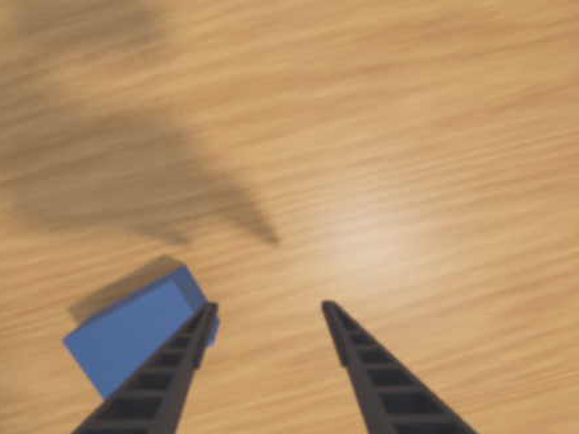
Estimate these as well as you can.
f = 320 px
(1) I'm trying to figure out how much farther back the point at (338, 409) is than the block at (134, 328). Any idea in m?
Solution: approx. 0.050 m
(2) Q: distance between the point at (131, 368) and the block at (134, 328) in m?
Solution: approx. 0.024 m
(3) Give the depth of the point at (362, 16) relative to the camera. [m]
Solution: approx. 0.184 m
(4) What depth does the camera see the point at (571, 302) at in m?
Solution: approx. 0.224 m
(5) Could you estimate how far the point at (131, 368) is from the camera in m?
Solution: approx. 0.179 m
